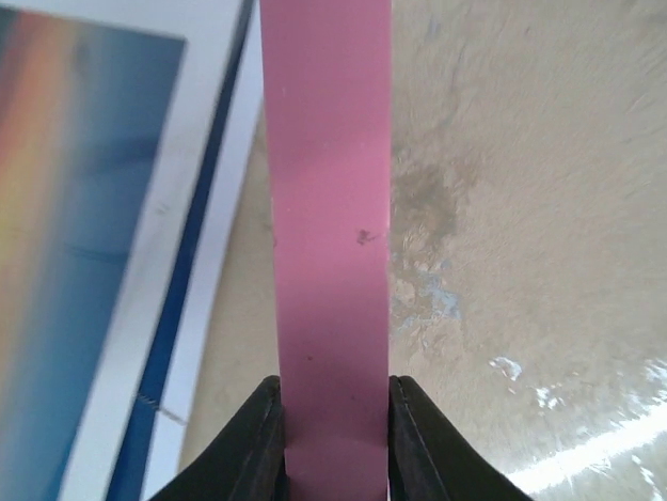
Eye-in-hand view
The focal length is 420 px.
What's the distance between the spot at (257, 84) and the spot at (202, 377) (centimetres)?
15.9 cm

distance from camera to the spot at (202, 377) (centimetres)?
21.9 cm

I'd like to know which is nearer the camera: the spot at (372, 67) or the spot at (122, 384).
the spot at (372, 67)

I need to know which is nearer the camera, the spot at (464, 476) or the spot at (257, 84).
the spot at (464, 476)

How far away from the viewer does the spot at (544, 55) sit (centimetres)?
20.7 cm

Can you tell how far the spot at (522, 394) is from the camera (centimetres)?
19.9 cm

